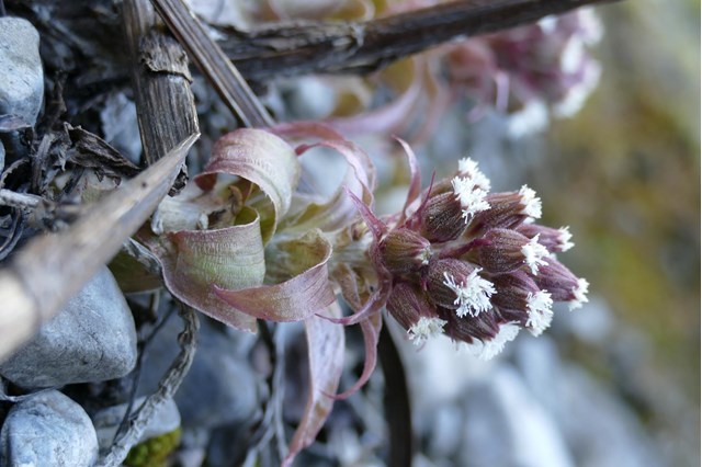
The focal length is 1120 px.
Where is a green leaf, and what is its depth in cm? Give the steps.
Location: (214, 266)
Edge pixels: (162, 266), (264, 265)
Size in pixels = √((264 - 162)² + (266 - 265)²) = 102 px
Actual size ≈ 1.4 cm
Depth = focal length × actual size / size in pixels = 1120 × 1.4 / 102 = 15.4 cm
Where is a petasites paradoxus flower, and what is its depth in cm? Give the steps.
Location: (472, 262)
Edge pixels: (373, 240), (586, 288)
Size in pixels = √((586 - 373)² + (288 - 240)²) = 218 px
Actual size ≈ 3.0 cm
Depth = focal length × actual size / size in pixels = 1120 × 3.0 / 218 = 15.4 cm
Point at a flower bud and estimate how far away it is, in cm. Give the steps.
Location: (507, 211)
Edge pixels: (468, 227), (538, 197)
Size in pixels = √((538 - 468)² + (227 - 197)²) = 76 px
Actual size ≈ 1.0 cm
Depth = focal length × actual size / size in pixels = 1120 × 1.0 / 76 = 14.7 cm
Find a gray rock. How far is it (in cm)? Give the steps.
Location: (205, 377)
Edge pixels: (153, 341), (253, 412)
Size in pixels = √((253 - 153)² + (412 - 341)²) = 123 px
Actual size ≈ 2.0 cm
Depth = focal length × actual size / size in pixels = 1120 × 2.0 / 123 = 18.2 cm
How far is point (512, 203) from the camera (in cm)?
15.4
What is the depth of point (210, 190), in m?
0.16
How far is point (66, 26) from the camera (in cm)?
16.3
